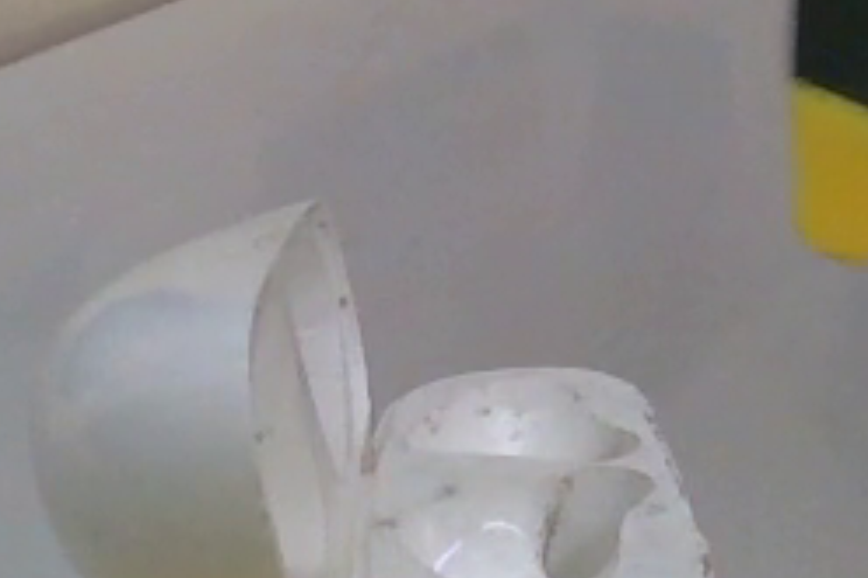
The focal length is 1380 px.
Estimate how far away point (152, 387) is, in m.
0.07
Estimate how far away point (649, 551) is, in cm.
7.3
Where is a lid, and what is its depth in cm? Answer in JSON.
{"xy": [201, 418], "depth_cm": 6.8}
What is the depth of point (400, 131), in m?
0.56
